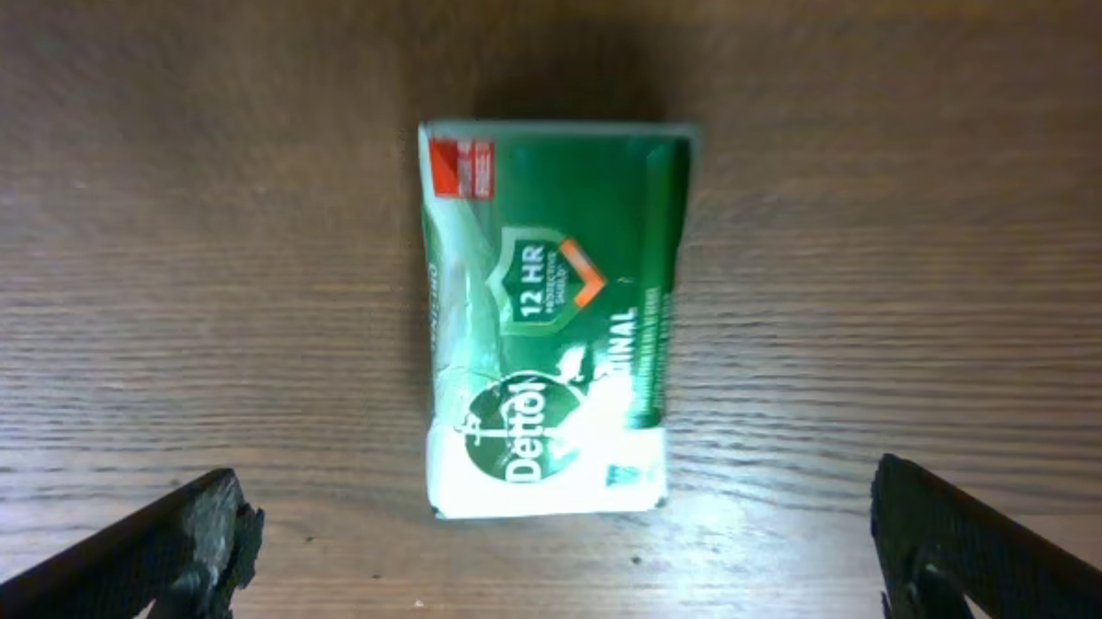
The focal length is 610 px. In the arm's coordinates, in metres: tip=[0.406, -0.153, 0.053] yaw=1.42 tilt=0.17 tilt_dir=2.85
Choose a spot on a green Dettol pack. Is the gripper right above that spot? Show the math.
Green Dettol pack: pixel (552, 194)
Where the gripper would land: (530, 411)
Error right in the picture ≈ 0.004 m
Error up in the picture ≈ 0.044 m
Picture right, in the arm's axes = (cos(yaw), sin(yaw)) = (cos(1.42), sin(1.42)) = (0.150, 0.989)
Picture up, in the arm's axes = (-sin(yaw), cos(yaw)) = (-0.989, 0.150)
Move = error right × picture right + error up × picture up = 0.004 × (0.150, 0.989) + 0.044 × (-0.989, 0.150) = (-0.043, 0.011) m
Goal = tip + move = (0.406, -0.153) + (-0.043, 0.011) = (0.363, -0.142) m
Length of the move = √((-0.043)² + 0.011²) = 0.044 m
Lined up (within 0.02 m)? 0.044 ≥ 0.02, so no
